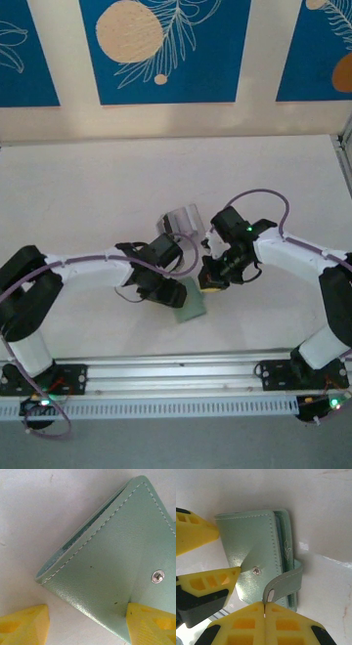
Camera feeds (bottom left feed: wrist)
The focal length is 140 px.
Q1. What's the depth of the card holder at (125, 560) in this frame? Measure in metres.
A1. 0.081 metres

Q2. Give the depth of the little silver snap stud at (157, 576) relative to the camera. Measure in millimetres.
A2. 92 millimetres

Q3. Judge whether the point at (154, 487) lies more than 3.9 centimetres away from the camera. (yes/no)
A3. Yes

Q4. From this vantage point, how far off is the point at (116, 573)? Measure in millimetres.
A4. 82 millimetres

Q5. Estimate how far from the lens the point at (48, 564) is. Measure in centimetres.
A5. 7.9 centimetres

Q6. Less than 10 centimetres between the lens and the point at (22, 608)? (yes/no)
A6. Yes

